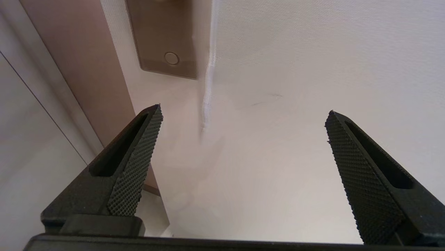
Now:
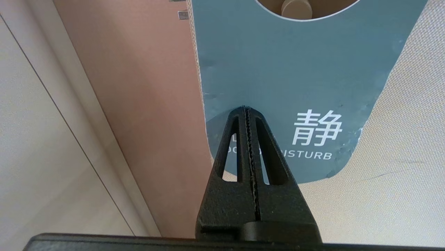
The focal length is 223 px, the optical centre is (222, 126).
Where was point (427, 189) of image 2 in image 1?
[283, 116]
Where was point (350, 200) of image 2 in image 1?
[235, 123]
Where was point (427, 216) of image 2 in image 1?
[286, 137]
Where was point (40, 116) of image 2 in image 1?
out of view
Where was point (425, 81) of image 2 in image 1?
[272, 29]
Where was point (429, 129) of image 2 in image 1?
[279, 69]
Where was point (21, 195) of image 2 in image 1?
out of view
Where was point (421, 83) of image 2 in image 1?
[270, 31]
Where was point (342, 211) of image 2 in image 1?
[232, 132]
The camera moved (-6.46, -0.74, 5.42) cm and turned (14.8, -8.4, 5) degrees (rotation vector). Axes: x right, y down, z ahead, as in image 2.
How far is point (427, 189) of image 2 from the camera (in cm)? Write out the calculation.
Match in image 1: (283, 116)
Lens distortion: too large to triangulate
Depth by eye: about 18.5 cm
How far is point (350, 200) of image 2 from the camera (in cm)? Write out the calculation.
Match in image 1: (235, 123)
Lens distortion: small
With the camera's turn undone = (235, 123) rotated by (-14.8, 8.4, -5) degrees = (272, 180)
Disparity in x = 272 - 350 = -78 px
Pixels from centre = 272 - 222 = 50 px
Depth = (focal length * move right - pixels from centre * move ahead) / disparity = (223 * (-6.46) - 50 * 5.42) / (-78) = (-1440.58 - 271) / (-78) = -1711.58 / (-78) = 21.9 cm
